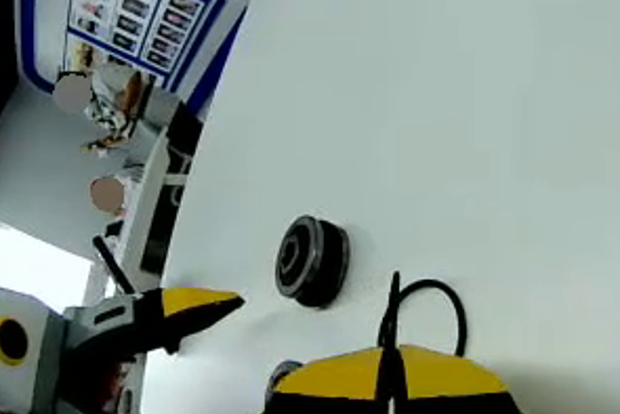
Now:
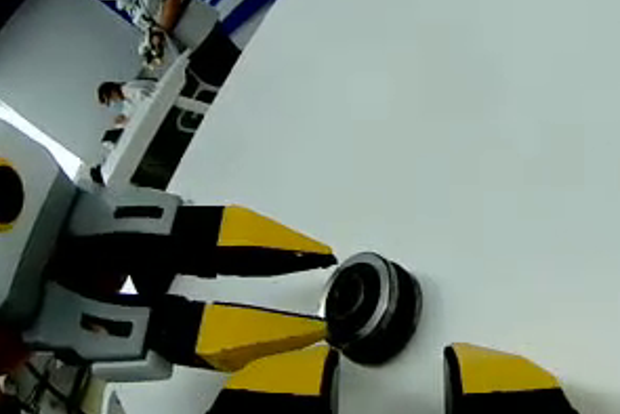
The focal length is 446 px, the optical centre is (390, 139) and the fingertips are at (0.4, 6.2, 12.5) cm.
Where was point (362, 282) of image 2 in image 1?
[297, 240]
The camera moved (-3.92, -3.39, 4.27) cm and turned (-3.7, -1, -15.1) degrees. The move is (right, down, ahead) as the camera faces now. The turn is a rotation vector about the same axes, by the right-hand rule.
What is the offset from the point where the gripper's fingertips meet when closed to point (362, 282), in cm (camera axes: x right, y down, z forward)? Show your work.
In image 1: (297, 240)
Lens distortion: small
Without the rotation = (297, 240) rotated by (3.7, 1, 15.1) degrees = (287, 184)
Disparity in y = 184 - 282 = -98 px
Pixels from centre = 184 - 139 = 45 px
Depth = (focal length · move down - pixels from centre · move ahead) / disparity = (446 · (-3.39) - 45 · 4.27) / (-98) = (-1511.94 - 192.15) / (-98) = -1704.09 / (-98) = 17.4 cm
Right of the camera ≈ -1.1 cm
Down from the camera ≈ 5.8 cm
Offset = (right, down, depth) - fingertips = (-1.1, 5.8, 17.4) - (0.4, 6.2, 12.5) = (-1.5, -0.4, 4.9) cm
Between the fingers? no
